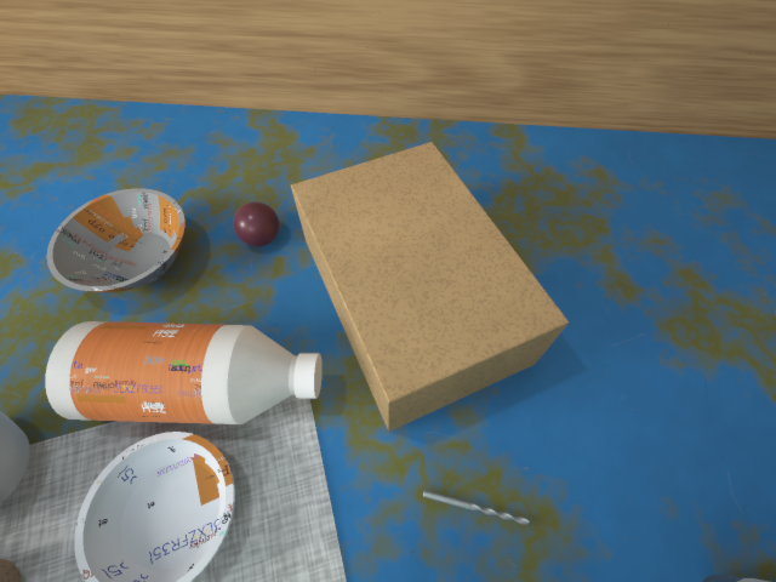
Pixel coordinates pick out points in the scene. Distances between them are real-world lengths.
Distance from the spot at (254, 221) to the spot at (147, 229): 11.2 centimetres
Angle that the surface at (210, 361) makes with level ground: 8 deg
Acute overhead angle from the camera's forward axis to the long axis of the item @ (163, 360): 88 deg
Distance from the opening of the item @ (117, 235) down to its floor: 3.1 centimetres
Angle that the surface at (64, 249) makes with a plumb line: 29 deg
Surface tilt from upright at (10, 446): 11 deg
